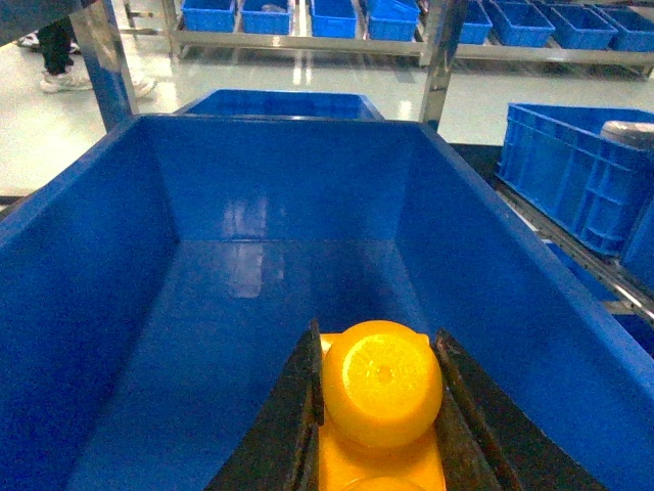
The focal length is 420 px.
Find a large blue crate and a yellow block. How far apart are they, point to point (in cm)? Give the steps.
Large blue crate: at (591, 181), depth ~ 63.7 cm
Yellow block: at (382, 383), depth ~ 8.1 cm
Offset across the image ~ 40.8 cm
Depth offset = 63.7 - 8.1 = 55.6 cm
Straight-line distance = sqrt(offset across the image**2 + depth offset**2) = sqrt(40.8**2 + 55.6**2) = 69.0 cm
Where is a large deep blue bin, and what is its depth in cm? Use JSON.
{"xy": [169, 268], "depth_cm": 52.3}
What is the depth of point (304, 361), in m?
0.079
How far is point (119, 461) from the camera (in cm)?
31.8
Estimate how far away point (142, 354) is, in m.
0.408
